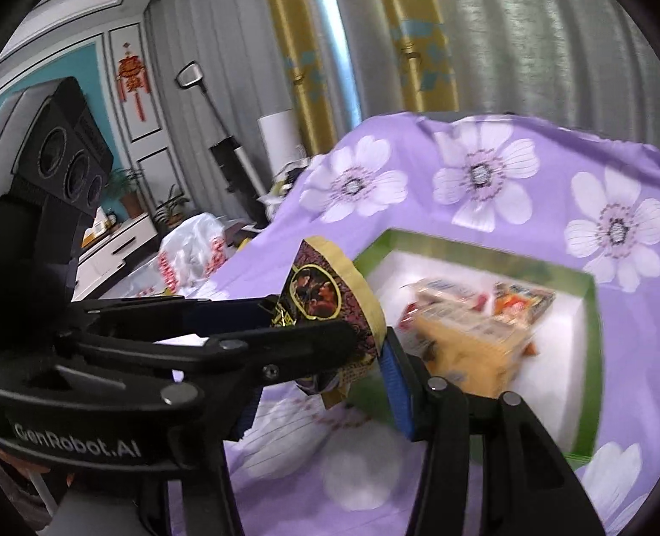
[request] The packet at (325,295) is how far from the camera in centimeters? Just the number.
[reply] 10.6
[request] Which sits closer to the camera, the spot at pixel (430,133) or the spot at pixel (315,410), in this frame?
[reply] spot at pixel (315,410)
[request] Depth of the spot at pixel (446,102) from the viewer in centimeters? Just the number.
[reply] 70.4
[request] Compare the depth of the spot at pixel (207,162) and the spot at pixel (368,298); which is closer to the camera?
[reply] spot at pixel (368,298)
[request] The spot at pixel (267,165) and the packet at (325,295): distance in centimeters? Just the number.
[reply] 140.2
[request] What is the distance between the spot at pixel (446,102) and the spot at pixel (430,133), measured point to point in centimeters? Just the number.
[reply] 47.2
